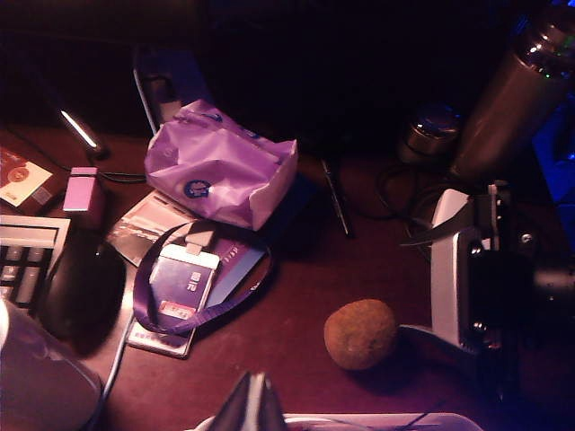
Query: What's the actual width across the purple plastic bag, in inches? Tell me briefly.
Result: Measured across, the purple plastic bag comes to 4.1 inches.
Query: What is the distance between the pen at [336, 197] and the mouse at [82, 287], measured point to point, in inches? Use a full sentence.
Result: distance from the pen to the mouse is roughly 11.3 inches
Query: Need the farther of the kiwi and the pen from the camera. Use a full sentence.
Result: In terms of distance to the camera, between the kiwi and the pen the larger belongs to the pen.
